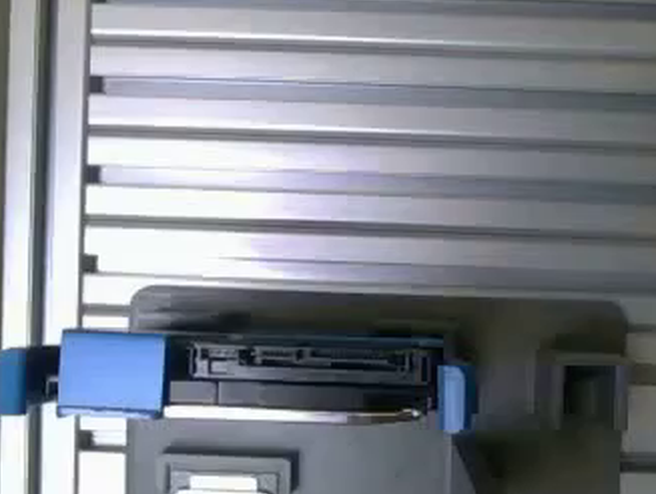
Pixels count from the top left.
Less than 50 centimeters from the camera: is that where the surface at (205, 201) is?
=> yes
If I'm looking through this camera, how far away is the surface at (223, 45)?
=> 36.4 centimeters
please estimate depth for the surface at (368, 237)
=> 35.2 centimeters
